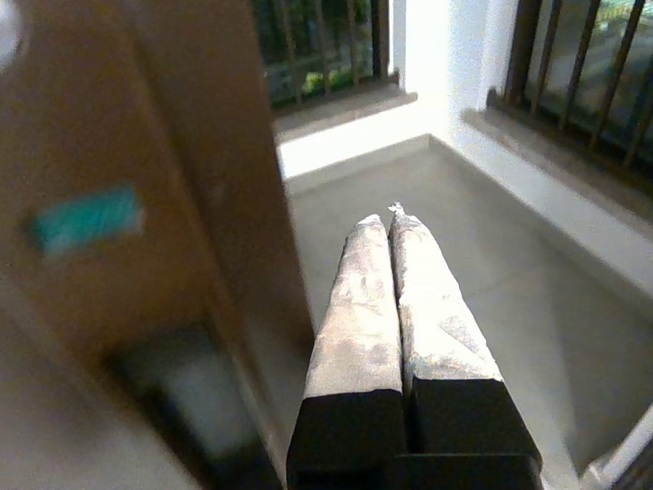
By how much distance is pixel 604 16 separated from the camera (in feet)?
4.408

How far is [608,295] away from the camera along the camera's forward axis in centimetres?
145.4

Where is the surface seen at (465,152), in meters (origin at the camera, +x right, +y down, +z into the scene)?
(0.590, -0.392, 1.983)

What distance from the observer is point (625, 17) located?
4.240ft

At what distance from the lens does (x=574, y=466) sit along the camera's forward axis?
109.6 centimetres

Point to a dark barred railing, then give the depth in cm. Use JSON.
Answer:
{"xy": [587, 71], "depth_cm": 145.5}

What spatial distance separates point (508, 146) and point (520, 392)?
879mm

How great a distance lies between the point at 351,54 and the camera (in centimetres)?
194.5

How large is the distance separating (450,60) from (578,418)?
136.8cm

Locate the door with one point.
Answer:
[101, 120]

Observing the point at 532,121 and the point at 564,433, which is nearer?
the point at 564,433

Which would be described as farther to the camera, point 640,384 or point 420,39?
point 420,39

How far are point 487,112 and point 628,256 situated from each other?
750 millimetres

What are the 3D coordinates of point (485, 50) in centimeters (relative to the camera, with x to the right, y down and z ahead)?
(57.0, -69.6, 166.5)

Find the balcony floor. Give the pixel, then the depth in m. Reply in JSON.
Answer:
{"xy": [460, 228], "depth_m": 1.745}

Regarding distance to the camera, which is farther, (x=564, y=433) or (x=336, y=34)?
(x=336, y=34)

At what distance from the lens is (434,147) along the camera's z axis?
213.7cm

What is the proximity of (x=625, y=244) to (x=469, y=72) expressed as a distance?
0.854 meters

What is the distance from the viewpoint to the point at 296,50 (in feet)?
6.063

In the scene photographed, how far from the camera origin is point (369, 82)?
2.025 metres
